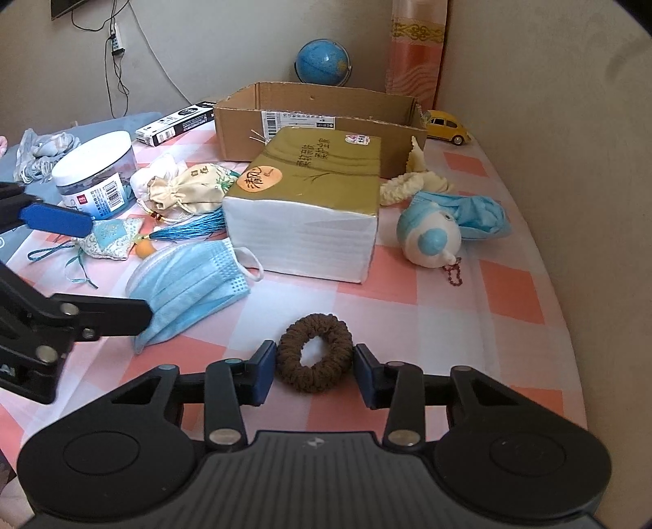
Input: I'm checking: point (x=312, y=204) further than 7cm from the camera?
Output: Yes
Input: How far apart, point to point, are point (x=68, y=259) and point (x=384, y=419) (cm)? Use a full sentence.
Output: Measured in 3D, the distance from point (x=68, y=259) to point (x=384, y=419) is 30.1cm.
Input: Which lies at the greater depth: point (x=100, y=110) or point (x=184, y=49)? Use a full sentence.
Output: Comparing point (x=184, y=49) and point (x=100, y=110), the more distant object is point (x=100, y=110).
